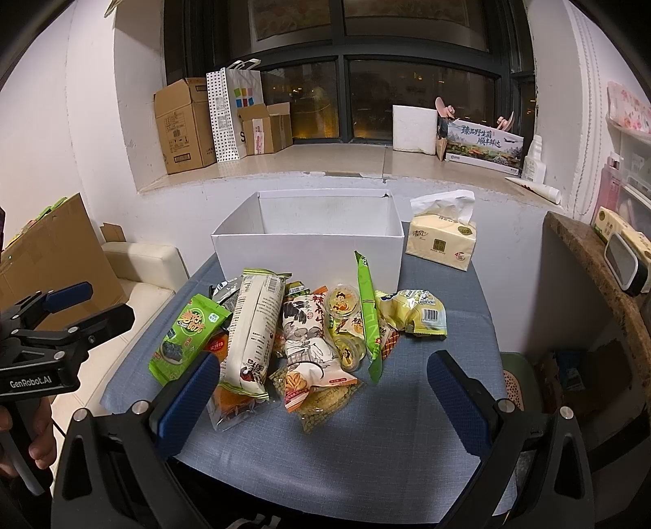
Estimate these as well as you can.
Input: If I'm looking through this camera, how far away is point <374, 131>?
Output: Its depth is about 37.4in.
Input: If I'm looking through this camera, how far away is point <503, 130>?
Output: Its depth is about 23.5in.
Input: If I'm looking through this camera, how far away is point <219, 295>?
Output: Its depth is about 14.1in.
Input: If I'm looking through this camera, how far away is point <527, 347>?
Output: Its depth is about 28.8in.
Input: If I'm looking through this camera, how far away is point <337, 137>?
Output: Its depth is about 39.5in.
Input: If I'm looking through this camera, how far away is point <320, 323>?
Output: Its depth is about 11.3in.
